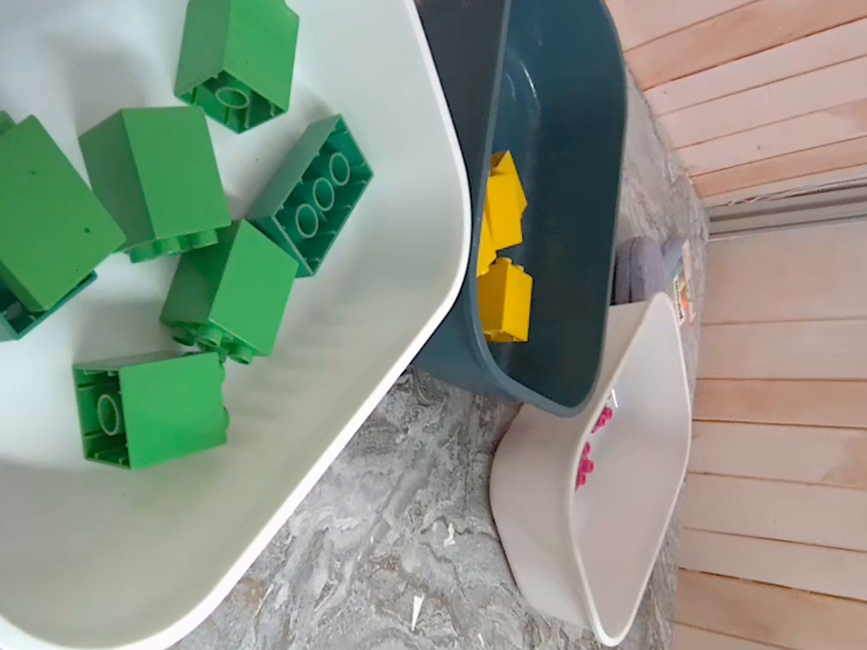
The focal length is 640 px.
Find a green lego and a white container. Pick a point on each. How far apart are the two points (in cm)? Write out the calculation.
Green lego: at (235, 69), depth ≈ 23.1 cm
White container: at (82, 557), depth ≈ 21.1 cm
Offset across the image ≈ 16.6 cm
Depth offset = 23.1 - 21.1 = 2.0 cm
Straight-line distance = sqrt(offset across the image^2 + depth offset^2) = sqrt(16.6^2 + 2.0^2) = 16.7 cm
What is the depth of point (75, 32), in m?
0.218
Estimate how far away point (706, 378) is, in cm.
87.1
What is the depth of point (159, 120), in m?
0.209
